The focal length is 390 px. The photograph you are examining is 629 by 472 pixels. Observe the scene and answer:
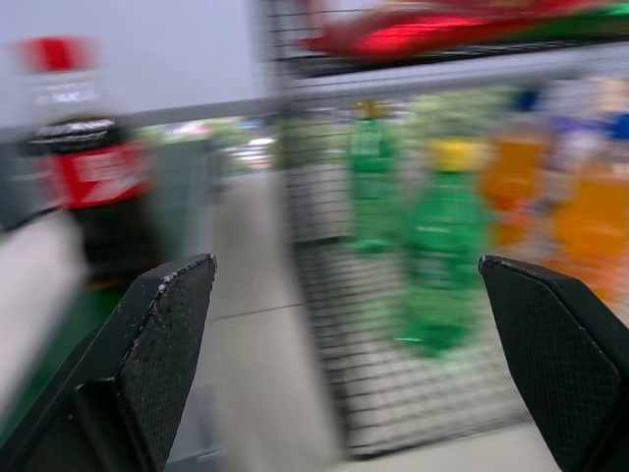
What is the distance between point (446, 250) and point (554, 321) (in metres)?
0.174

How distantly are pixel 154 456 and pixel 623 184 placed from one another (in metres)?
0.327

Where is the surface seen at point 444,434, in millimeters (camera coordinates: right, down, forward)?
(77, 116, 227)

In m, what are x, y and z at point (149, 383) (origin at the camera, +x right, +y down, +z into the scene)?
(-0.028, 0.024, 0.064)

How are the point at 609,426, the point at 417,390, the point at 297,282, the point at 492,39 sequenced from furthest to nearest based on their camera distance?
the point at 297,282, the point at 417,390, the point at 492,39, the point at 609,426

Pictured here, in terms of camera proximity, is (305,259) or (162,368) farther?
(305,259)

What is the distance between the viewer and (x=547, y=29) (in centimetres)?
21.0

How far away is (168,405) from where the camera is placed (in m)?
0.070

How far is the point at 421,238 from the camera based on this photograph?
0.242m

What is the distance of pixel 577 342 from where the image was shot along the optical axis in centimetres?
6.5

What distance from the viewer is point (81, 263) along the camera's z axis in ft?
0.877

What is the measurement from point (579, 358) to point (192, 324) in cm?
7.3

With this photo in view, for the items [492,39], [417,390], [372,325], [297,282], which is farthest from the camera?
[297,282]

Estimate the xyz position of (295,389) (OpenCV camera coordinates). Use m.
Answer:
(-0.013, 0.102, 0.260)

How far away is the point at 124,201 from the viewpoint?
26.9 cm

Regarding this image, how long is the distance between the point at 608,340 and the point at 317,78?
186 mm

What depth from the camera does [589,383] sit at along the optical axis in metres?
0.062

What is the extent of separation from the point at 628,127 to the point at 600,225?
0.070 m

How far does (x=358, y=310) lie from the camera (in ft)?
1.125

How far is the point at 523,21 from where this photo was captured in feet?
0.651

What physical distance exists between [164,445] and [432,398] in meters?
0.223

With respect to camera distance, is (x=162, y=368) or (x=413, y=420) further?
(x=413, y=420)

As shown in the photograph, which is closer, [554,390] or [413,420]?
[554,390]
